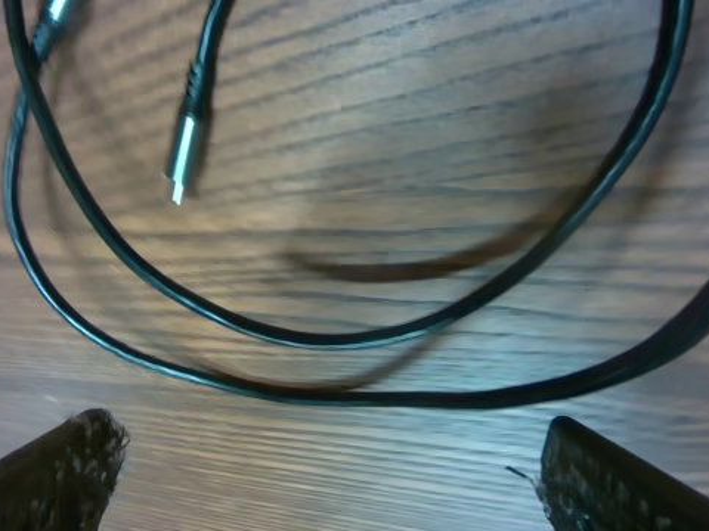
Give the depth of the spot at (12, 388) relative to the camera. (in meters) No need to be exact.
roughly 0.23 m
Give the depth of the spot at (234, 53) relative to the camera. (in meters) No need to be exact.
roughly 0.14 m
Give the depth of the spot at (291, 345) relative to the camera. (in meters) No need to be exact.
roughly 0.17 m
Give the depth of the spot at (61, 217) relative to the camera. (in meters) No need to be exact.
roughly 0.18 m
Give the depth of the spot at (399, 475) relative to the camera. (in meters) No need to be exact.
roughly 0.18 m
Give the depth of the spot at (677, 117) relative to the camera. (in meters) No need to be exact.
roughly 0.11 m
